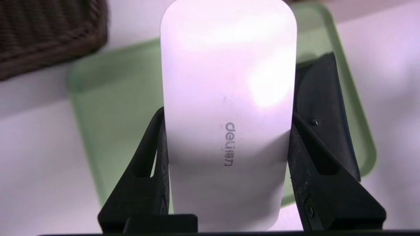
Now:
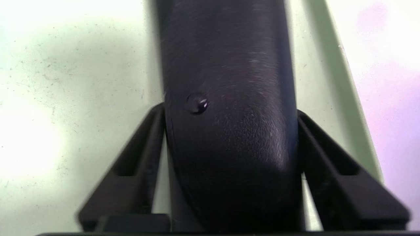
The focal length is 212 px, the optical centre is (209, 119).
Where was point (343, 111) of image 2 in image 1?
[364, 127]
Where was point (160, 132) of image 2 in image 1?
on the gripper
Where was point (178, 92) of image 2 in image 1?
[305, 119]
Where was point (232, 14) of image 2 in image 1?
[326, 92]
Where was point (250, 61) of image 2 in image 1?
[333, 109]
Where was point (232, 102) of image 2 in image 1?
[326, 123]
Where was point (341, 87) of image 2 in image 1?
[363, 116]
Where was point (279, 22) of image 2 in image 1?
[342, 95]
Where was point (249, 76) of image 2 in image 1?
[332, 114]
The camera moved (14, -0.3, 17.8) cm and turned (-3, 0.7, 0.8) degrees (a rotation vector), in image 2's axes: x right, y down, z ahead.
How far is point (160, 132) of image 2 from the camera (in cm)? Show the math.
In image 1: it moves with the camera, so can't triangulate
Depth by eye ~ 11.0 cm
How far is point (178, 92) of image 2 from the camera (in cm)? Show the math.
In image 1: (305, 119)
Lens distortion: small
Corrected for the turn = (305, 119) rotated by (3, -0.7, -0.8) degrees = (302, 107)
Parallax in x = 302 - 178 = 124 px
Pixels from centre = 302 - 209 = 93 px
Depth = (focal length * move right - pixels from centre * move ahead) / parallax = (212 * 14 - 93 * 17.8) / 124 = (2968 - 1655.4) / 124 = 1312.6 / 124 = 10.6 cm
